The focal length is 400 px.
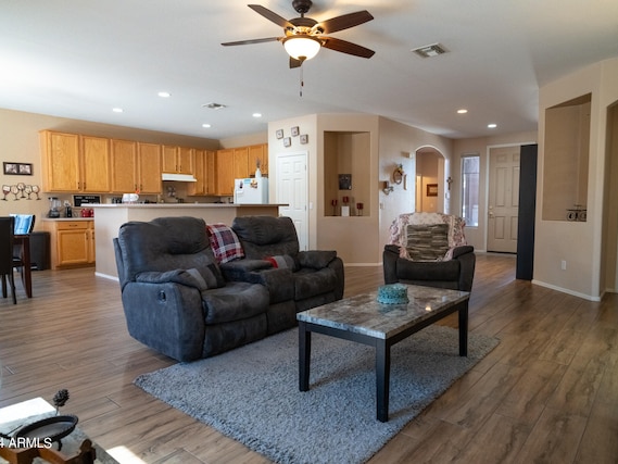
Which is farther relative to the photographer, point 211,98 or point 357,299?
point 211,98

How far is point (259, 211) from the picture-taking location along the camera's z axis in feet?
20.6

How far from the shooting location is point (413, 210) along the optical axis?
27.0 feet

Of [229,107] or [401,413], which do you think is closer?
[401,413]

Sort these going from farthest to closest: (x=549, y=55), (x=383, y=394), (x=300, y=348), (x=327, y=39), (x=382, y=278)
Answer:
(x=382, y=278) → (x=549, y=55) → (x=327, y=39) → (x=300, y=348) → (x=383, y=394)

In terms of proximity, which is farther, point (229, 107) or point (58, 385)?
point (229, 107)

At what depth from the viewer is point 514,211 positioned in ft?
28.8

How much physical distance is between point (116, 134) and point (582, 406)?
28.1 feet

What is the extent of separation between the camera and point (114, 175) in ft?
25.7

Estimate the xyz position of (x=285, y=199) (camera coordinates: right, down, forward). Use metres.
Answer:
(-0.45, -0.62, 7.59)

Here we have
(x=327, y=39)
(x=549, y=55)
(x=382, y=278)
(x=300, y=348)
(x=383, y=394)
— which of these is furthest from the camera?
(x=382, y=278)

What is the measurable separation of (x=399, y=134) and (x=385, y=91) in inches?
86.5

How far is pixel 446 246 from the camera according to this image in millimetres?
4688

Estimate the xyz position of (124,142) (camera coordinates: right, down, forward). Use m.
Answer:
(-3.64, -1.76, 7.97)

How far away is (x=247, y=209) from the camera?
6029mm

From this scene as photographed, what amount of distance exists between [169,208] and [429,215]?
11.4ft

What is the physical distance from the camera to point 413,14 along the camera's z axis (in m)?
3.23

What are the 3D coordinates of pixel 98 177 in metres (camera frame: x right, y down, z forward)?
(-3.97, -1.03, 7.63)

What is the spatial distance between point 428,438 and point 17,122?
801 cm

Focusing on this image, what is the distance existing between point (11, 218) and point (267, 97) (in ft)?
11.5

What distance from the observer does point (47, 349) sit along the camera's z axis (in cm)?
307

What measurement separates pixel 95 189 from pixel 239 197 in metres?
2.67

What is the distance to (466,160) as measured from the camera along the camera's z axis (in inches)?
374
